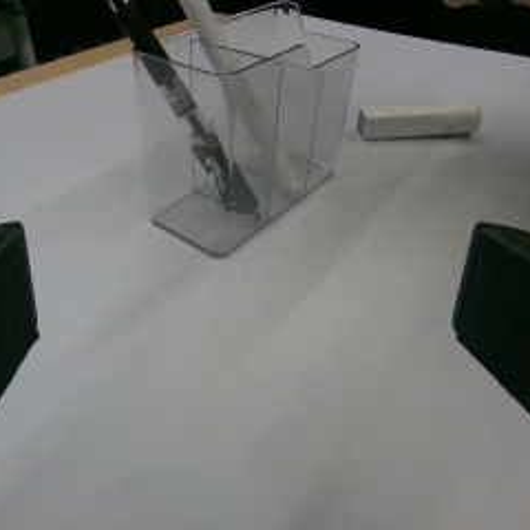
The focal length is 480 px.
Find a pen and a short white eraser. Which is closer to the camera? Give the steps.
Pen: at (237, 197), depth ~ 25.1 cm
Short white eraser: at (407, 120), depth ~ 36.3 cm
Compare the depths: 25.1 < 36.3
Closer to the camera: pen
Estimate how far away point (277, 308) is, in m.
0.240
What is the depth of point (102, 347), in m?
0.222
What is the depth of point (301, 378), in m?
0.208
